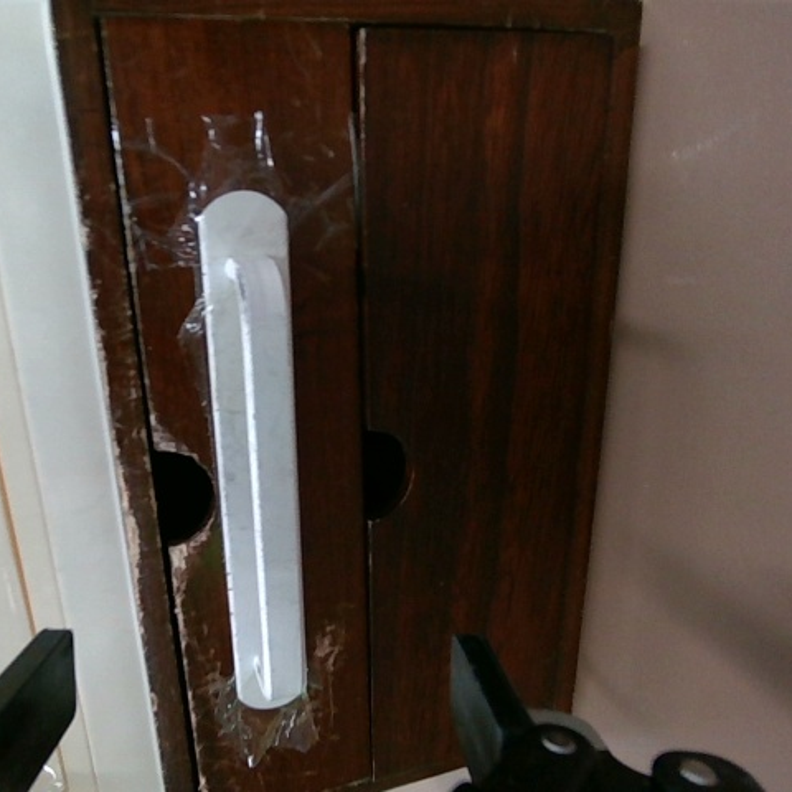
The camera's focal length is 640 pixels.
the 3d offset from hand to the white bar handle near [251, 446] in hand frame
Use cm.
0.5 cm left, 3.1 cm up, 5.1 cm forward
